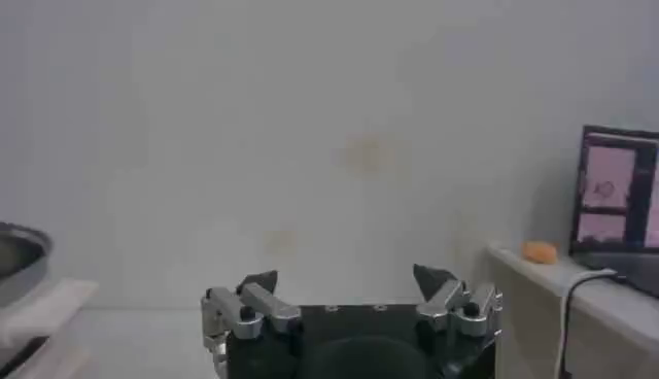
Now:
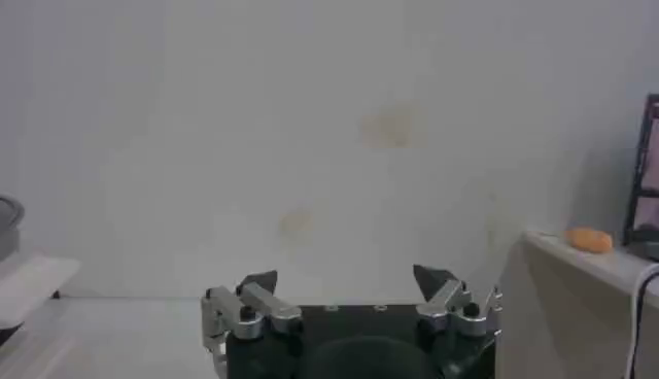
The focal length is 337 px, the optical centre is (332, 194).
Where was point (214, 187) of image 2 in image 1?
[208, 211]
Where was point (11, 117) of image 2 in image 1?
[33, 153]
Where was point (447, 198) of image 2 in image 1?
[415, 216]
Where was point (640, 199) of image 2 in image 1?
[583, 215]
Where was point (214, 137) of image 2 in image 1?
[208, 167]
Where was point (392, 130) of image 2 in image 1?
[364, 158]
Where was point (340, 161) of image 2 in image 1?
[318, 185]
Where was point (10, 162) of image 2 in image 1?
[31, 191]
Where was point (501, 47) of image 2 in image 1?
[458, 85]
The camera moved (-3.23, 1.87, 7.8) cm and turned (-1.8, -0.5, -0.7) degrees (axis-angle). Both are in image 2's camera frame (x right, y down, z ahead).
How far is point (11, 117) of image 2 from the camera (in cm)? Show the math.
In image 1: (33, 153)
Lens distortion: small
With the camera's turn undone = (33, 153) rotated by (1.8, 0.5, 0.7) degrees = (37, 139)
Disparity in x = 37 - 11 = 26 px
Pixels from centre = 37 - 332 = -295 px
Depth = (focal length * move right - pixels from centre * move ahead) / disparity = (337 * (-3.23) - (-295) * 7.8) / 26 = (-1088.51 - (-2301)) / 26 = 1212.49 / 26 = 46.6 cm
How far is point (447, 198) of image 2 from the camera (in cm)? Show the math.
In image 1: (415, 216)
Lens distortion: small
With the camera's turn undone = (415, 216) rotated by (1.8, 0.5, 0.7) degrees = (418, 206)
Disparity in x = 418 - 447 = -29 px
Pixels from centre = 418 - 332 = 86 px
Depth = (focal length * move right - pixels from centre * move ahead) / disparity = (337 * (-3.23) - 86 * 7.8) / (-29) = (-1088.51 - 670.8) / (-29) = -1759.31 / (-29) = 60.7 cm
